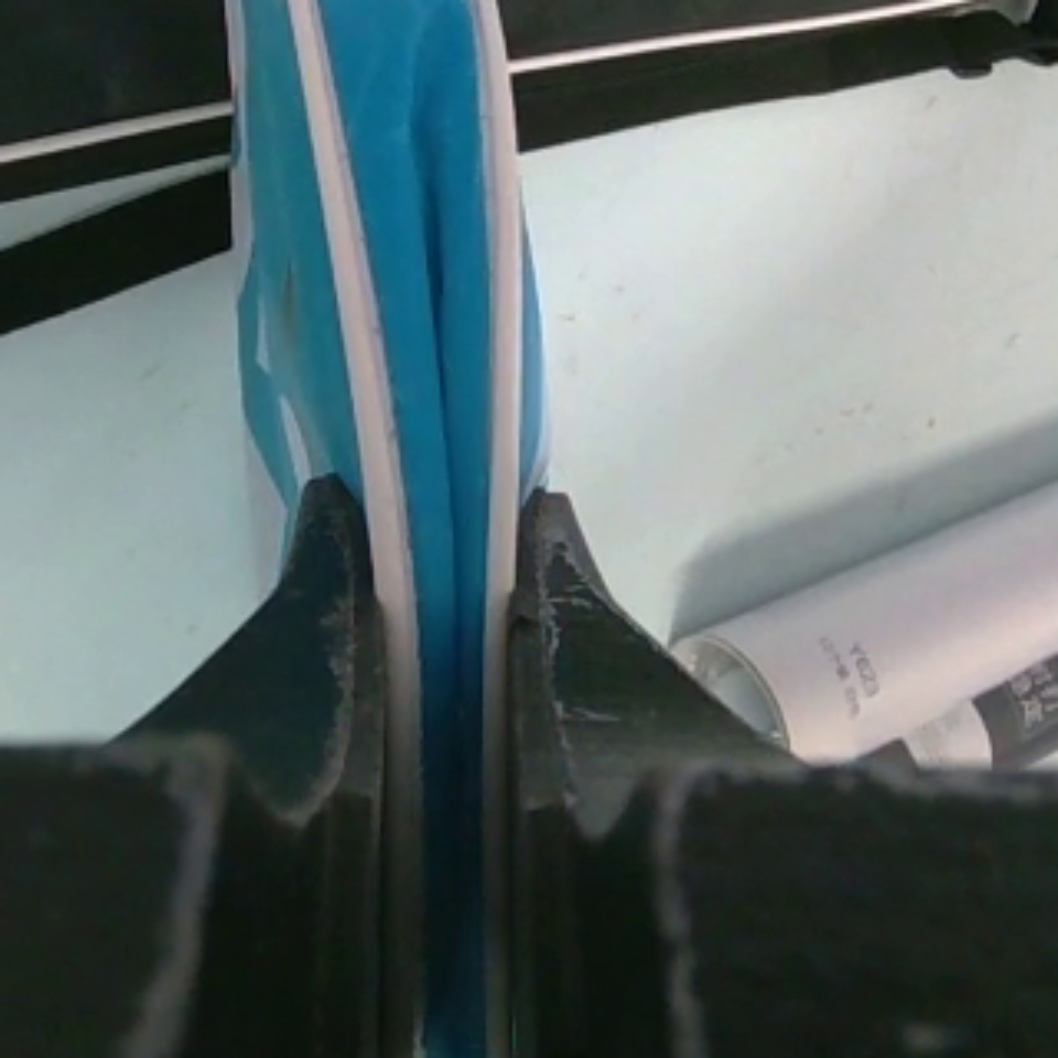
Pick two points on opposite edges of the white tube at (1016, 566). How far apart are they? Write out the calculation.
True size ≈ 6.3 cm
Endpoints: (992, 509), (1053, 653)
Apparent size = √((1053 - 992)² + (653 - 509)²) = 156 px
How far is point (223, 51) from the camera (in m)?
0.278
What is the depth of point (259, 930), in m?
0.050
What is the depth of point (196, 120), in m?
0.284
